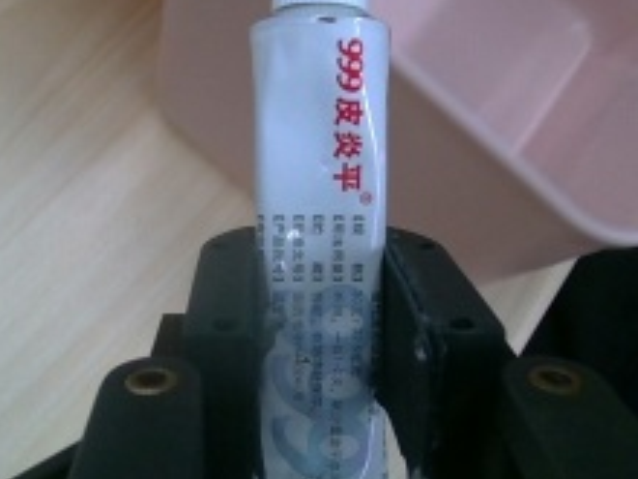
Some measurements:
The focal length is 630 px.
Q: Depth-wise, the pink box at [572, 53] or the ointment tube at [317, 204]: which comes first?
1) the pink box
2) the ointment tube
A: 2
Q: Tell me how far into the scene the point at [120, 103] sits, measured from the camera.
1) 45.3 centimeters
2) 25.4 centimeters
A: 2
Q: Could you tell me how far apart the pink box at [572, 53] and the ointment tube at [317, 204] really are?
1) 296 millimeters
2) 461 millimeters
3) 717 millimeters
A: 1
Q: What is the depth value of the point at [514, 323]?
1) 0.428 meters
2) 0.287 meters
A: 2
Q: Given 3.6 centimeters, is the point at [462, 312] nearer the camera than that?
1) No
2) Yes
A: 1
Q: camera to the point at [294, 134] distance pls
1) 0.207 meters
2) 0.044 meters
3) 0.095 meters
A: 3
